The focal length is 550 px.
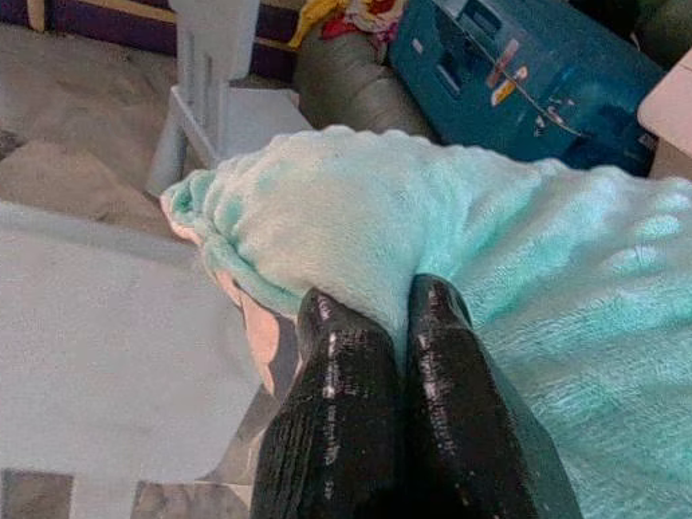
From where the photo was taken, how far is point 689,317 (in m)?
0.116

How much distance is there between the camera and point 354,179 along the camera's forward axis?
11.8 cm

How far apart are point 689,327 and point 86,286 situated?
288mm

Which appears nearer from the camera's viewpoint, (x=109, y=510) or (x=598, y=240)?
(x=598, y=240)

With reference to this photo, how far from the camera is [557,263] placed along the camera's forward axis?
13.1cm

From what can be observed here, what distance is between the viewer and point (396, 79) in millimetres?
1158

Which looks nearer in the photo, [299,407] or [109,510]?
[299,407]

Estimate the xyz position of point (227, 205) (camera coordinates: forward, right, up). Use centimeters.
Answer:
(14.2, -3.1, 1.4)

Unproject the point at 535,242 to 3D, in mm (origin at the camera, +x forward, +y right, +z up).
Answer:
(130, 45, 4)

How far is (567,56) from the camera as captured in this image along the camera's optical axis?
2.465ft

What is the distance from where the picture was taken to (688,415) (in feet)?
0.291

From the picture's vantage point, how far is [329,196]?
0.114 metres

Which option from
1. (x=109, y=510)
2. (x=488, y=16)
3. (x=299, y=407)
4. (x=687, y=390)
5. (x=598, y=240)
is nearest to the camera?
(x=299, y=407)

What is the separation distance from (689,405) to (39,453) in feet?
1.313

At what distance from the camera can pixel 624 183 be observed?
6.74 inches

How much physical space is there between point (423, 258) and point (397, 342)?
0.109 ft

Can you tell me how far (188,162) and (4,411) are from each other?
3.093ft

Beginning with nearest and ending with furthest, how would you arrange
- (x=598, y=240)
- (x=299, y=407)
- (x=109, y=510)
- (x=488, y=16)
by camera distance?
1. (x=299, y=407)
2. (x=598, y=240)
3. (x=109, y=510)
4. (x=488, y=16)

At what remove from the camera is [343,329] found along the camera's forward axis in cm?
7.8

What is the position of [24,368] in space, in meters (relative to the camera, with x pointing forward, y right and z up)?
(0.328, -0.194, -0.066)

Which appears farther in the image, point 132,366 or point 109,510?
point 109,510

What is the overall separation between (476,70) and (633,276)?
2.786 ft

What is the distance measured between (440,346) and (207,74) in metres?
0.990
